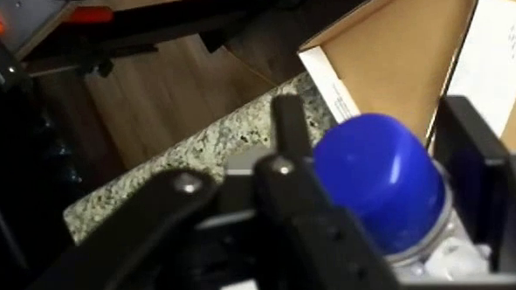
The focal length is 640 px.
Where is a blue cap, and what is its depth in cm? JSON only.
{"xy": [374, 167], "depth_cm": 15.8}
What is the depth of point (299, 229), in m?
0.099
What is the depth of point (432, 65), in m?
0.545
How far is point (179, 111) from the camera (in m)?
1.817
